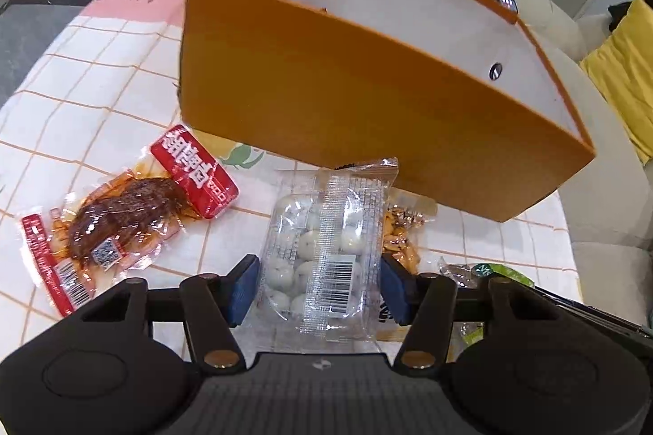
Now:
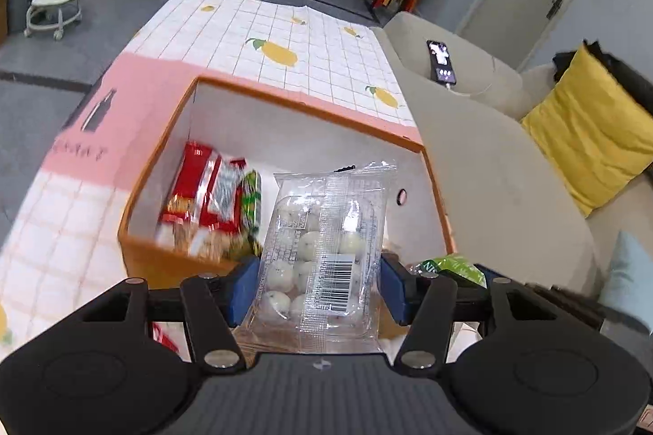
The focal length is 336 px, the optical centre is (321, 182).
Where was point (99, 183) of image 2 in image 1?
[149, 20]
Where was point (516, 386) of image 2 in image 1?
on the gripper
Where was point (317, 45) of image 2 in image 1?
out of view
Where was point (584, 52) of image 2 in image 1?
[641, 1]
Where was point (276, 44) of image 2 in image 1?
out of view
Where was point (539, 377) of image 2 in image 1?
on the gripper
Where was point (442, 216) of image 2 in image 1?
[553, 75]
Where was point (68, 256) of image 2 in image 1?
[97, 86]
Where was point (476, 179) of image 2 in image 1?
hidden
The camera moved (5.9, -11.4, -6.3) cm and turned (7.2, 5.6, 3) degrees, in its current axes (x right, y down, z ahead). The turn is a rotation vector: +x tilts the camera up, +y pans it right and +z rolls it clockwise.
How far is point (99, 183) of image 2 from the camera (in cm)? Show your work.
Same point in image 1: (149, 20)
Lens distortion: too large to triangulate
Depth by eye ~ 32.8 cm
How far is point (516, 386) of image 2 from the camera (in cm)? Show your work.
Same point in image 1: it moves with the camera, so can't triangulate
Depth by eye ~ 4.5 cm
